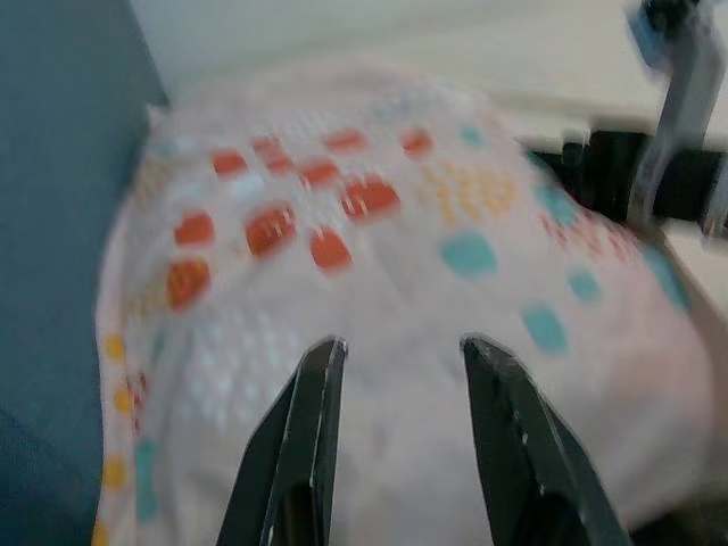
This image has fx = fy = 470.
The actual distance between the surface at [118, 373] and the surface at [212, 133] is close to 0.214 m.
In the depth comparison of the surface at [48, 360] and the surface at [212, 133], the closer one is the surface at [48, 360].
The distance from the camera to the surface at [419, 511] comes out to 0.179 m.
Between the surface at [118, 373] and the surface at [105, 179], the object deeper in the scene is the surface at [105, 179].
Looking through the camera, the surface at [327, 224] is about 0.270 m away.
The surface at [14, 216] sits 0.216 m from the camera.
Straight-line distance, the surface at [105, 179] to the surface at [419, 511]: 0.335 m.
